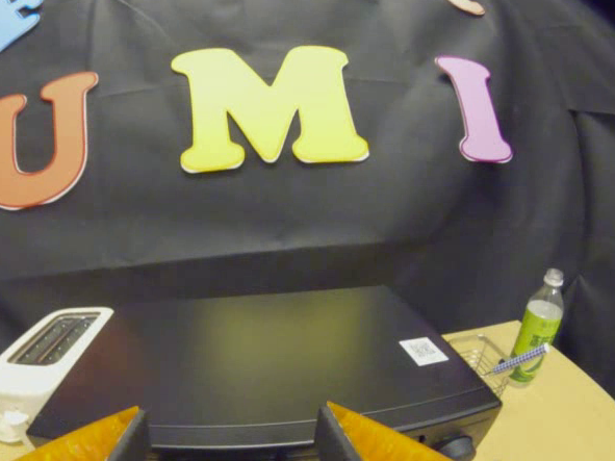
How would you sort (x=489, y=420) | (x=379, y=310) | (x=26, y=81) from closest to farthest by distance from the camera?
(x=489, y=420), (x=379, y=310), (x=26, y=81)

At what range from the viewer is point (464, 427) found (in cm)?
16.5

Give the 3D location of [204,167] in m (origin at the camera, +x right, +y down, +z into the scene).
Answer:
(-0.174, -0.133, 0.572)

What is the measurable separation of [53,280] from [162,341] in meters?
0.422

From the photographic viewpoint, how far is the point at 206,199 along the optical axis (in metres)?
0.572

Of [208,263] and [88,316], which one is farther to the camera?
[208,263]

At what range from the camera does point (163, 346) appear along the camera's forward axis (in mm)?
242

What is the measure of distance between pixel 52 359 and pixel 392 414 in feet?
1.015

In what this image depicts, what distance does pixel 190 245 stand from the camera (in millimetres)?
558

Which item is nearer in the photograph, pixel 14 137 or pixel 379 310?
pixel 379 310

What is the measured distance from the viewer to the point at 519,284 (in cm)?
78.5

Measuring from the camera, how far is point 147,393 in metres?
0.177

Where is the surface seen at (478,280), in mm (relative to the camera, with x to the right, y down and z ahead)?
(412, 113, 735)

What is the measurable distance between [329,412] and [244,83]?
634 mm

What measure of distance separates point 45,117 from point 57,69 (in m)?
0.134

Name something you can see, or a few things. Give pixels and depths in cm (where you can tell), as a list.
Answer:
- green bottle (538,328)
- light wooden table (560,433)
- small wire basket (479,352)
- toaster oven (268,367): 21.7 cm
- white pop-up toaster (42,361): 23.3 cm

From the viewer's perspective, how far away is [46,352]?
0.251 meters

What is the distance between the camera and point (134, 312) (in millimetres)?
305
